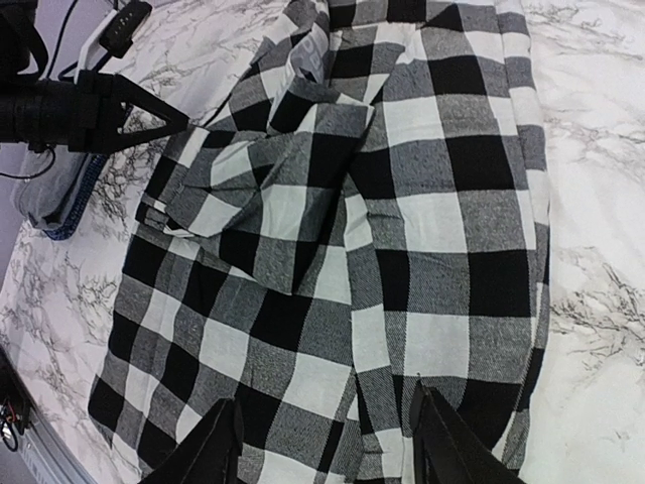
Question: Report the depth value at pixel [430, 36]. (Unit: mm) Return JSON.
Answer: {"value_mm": 244}

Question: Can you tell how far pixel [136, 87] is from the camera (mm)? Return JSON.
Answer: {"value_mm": 243}

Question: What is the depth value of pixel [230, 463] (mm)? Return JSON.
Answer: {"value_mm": 82}

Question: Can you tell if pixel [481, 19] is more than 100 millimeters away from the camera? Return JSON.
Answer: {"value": true}

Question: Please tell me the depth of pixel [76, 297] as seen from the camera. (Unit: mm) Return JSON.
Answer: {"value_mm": 355}

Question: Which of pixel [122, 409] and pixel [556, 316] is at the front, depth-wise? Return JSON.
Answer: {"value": "pixel [556, 316]"}

